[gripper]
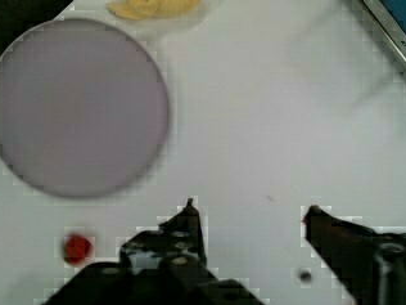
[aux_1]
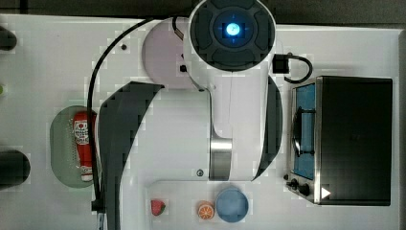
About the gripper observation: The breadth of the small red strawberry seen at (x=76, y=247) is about 4.3 cm.
